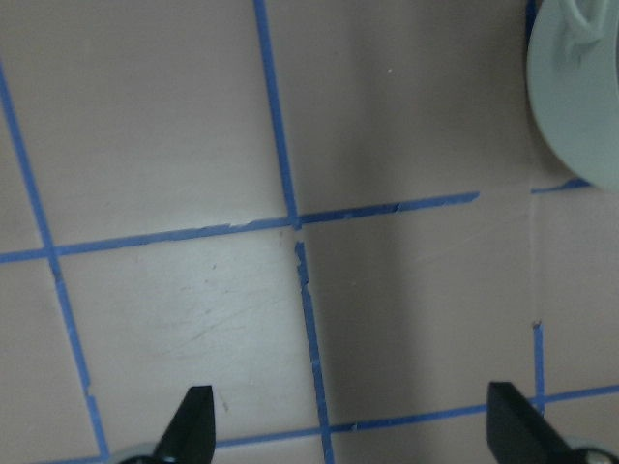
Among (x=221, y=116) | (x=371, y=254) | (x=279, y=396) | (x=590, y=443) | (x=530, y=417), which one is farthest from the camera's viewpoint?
(x=590, y=443)

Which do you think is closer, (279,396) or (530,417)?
(530,417)

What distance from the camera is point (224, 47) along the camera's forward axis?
396 mm

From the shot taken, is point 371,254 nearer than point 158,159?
No

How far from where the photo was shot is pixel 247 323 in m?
0.461

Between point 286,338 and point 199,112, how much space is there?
0.780 feet

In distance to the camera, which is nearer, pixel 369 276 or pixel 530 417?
pixel 530 417

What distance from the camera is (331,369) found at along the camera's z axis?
47.8cm

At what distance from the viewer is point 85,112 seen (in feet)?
1.322

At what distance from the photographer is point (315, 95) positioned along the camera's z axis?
1.345 ft

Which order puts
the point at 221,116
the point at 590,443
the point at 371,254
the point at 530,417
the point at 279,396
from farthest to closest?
the point at 590,443, the point at 279,396, the point at 371,254, the point at 221,116, the point at 530,417

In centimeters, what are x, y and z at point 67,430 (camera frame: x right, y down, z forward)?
(-26.6, 21.3, 47.9)

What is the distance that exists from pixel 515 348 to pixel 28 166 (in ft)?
1.688

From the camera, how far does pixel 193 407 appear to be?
12.7 cm

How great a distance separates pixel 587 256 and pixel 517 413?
0.409 meters

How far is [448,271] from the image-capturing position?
45.9 centimetres

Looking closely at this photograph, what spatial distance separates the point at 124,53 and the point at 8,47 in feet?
0.320

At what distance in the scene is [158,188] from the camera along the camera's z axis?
423 mm

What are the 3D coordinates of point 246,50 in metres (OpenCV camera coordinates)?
(-0.063, -0.158, 0.397)

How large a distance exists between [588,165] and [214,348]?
0.396 metres

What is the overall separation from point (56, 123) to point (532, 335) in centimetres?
51.3

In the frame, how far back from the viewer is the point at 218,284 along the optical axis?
0.449 meters

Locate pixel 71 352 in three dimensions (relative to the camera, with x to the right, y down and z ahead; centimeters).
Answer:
(-25.0, 12.3, 45.9)
